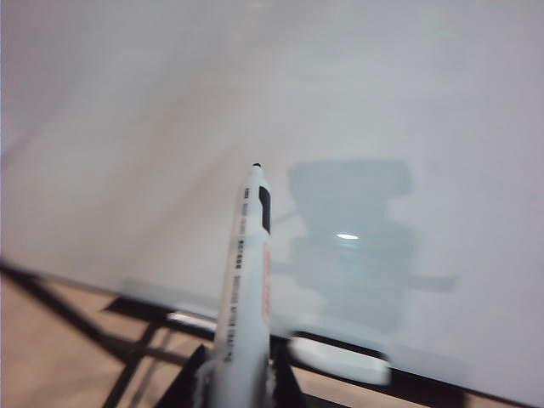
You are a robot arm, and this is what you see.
| distance from camera to the marker pen @ [247, 272] | 12.1 cm. |
| distance camera to the surface at [74, 348] | 149.4 cm. |
| depth diff the surface at [130, 293] - the surface at [385, 325] | 23.9 cm. |
| deeper of the surface at [4, 333] and the surface at [137, 309] | The surface at [4, 333]. |
| est. distance the marker pen @ [247, 272] to the surface at [137, 309] | 64.9 cm. |
